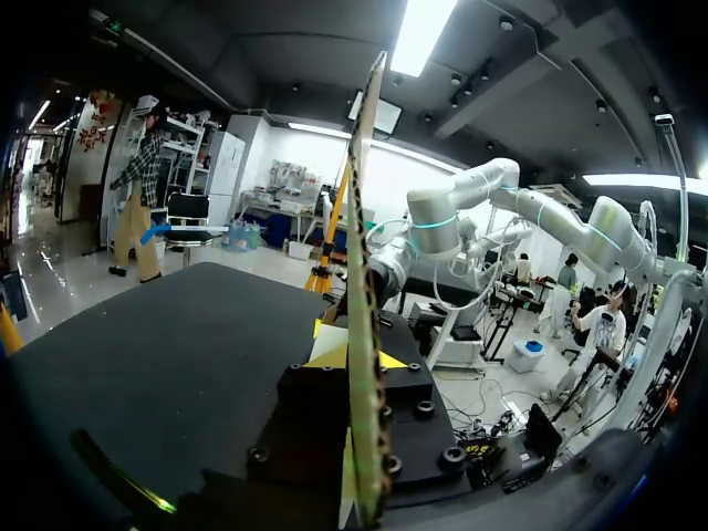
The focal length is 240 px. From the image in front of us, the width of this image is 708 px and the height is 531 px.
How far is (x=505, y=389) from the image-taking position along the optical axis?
1.467 meters

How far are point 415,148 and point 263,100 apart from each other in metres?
3.416

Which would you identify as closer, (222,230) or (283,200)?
(222,230)

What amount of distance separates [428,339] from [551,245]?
5.287m

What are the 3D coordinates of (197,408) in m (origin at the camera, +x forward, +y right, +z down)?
(0.192, -0.193, 0.183)

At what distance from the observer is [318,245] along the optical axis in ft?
13.897

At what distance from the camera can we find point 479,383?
1.556m

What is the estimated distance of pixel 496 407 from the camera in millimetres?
1246

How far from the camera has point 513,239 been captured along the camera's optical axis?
4.025 feet

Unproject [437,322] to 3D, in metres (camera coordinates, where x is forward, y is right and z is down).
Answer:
(2.075, 0.777, 0.600)

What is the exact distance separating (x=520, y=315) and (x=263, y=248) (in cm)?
538.7

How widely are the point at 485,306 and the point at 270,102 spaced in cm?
526.3

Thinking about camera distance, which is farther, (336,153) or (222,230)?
(336,153)

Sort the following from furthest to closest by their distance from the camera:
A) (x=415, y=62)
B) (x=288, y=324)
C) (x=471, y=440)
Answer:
(x=415, y=62), (x=471, y=440), (x=288, y=324)

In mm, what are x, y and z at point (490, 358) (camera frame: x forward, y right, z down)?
(1886, 1335, 987)

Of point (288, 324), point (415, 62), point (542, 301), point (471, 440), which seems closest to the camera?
point (288, 324)

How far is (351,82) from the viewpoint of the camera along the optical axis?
3343 mm

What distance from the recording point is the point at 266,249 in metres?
4.034

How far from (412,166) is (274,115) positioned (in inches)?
123.13

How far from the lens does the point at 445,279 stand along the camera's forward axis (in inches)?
57.46

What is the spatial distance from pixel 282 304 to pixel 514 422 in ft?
5.721

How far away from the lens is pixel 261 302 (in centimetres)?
53.2

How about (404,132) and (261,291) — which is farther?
(404,132)
